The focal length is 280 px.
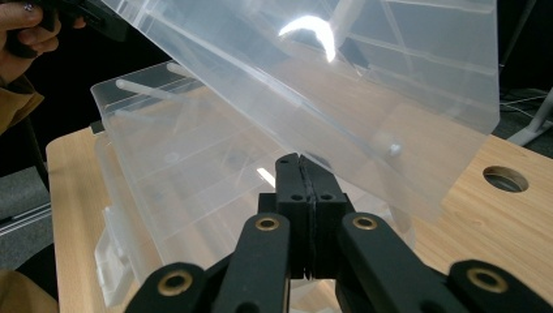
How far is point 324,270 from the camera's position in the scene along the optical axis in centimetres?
8.0

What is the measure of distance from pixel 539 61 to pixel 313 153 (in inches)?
85.19

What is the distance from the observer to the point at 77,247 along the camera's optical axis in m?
0.342

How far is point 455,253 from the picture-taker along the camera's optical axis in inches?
11.74

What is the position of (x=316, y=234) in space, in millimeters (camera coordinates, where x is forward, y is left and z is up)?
(79, -11, -22)

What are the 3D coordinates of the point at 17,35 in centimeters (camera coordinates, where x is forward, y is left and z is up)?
(29.4, 26.9, 12.6)

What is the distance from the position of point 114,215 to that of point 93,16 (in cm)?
20.3

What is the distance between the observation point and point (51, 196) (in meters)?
0.415

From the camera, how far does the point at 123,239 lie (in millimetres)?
231

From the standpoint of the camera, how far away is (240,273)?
54mm

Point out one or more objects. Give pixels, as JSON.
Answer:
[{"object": "lid", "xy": [365, 78]}]

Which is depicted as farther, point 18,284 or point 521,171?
point 521,171

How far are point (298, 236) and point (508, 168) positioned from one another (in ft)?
1.442

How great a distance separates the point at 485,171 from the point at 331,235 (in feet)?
1.373

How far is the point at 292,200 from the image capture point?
3.08 inches

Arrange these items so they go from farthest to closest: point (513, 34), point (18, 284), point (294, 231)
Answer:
point (513, 34) > point (18, 284) > point (294, 231)

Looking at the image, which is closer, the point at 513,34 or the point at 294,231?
the point at 294,231

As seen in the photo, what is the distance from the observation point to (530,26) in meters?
1.488
